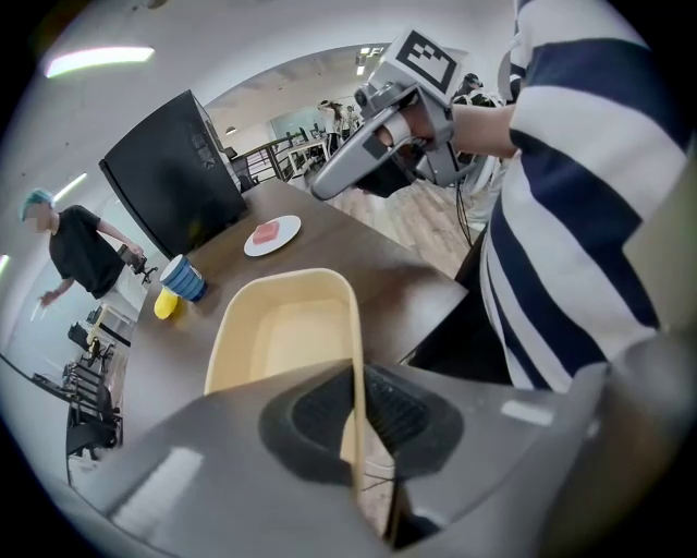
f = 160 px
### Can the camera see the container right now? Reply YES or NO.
YES

